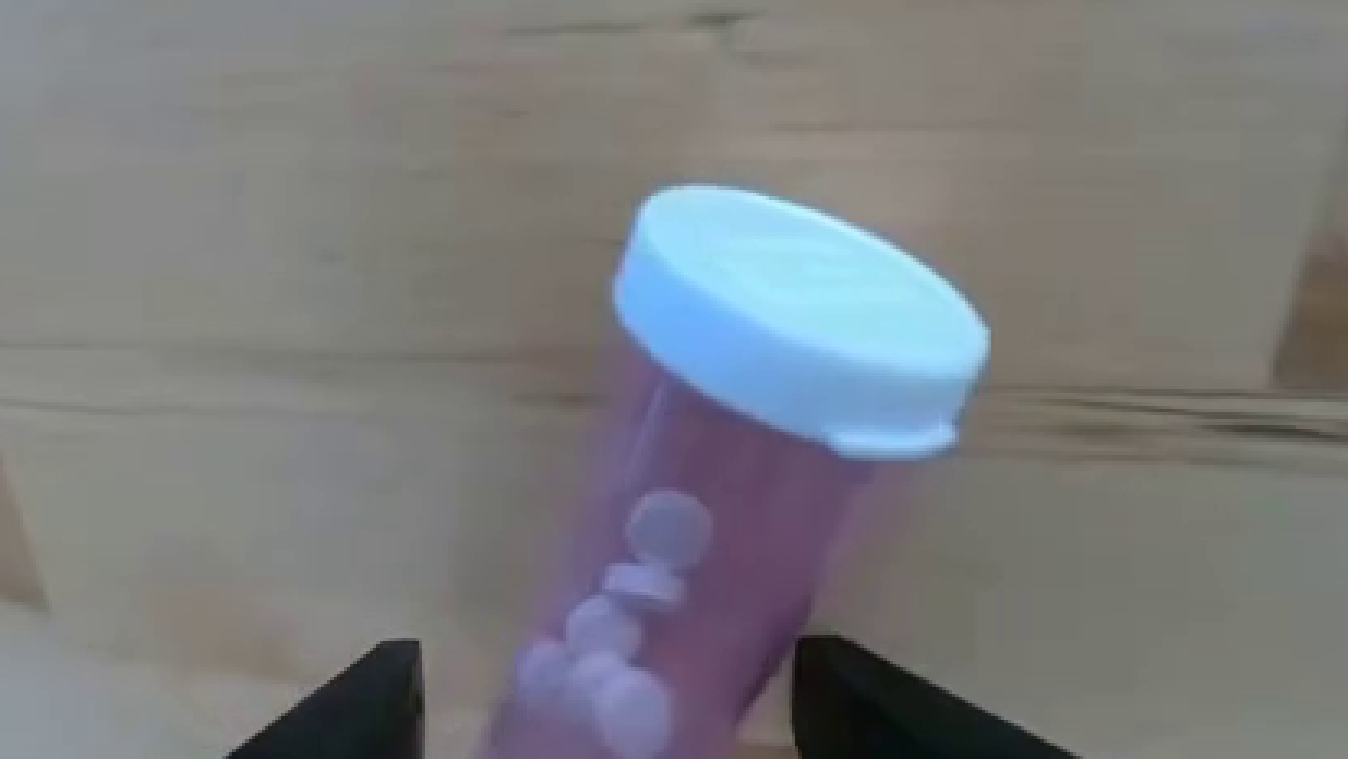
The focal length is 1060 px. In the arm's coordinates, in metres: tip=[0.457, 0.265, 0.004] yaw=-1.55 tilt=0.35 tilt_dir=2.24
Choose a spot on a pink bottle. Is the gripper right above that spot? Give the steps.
Pink bottle: pixel (688, 577)
Going straight down, the gripper lands at: (629, 679)
Error right in the picture ≈ 0.006 m
Error up in the picture ≈ 0.022 m
Picture right, in the arm's axes = (cos(yaw), sin(yaw)) = (cos(-1.55), sin(-1.55)) = (0.021, -1.000)
Picture up, in the arm's axes = (-sin(yaw), cos(yaw)) = (1.000, 0.021)
Move = error right × picture right + error up × picture up = 0.006 × (0.021, -1.000) + 0.022 × (1.000, 0.021) = (0.022, -0.006) m
New position = tip + move = (0.457, 0.265) + (0.022, -0.006) = (0.479, 0.259) m
Length of the move = √(0.022² + (-0.006)²) = 0.023 m
Lined up (within 0.02 m)? 0.023 ≥ 0.02, so no
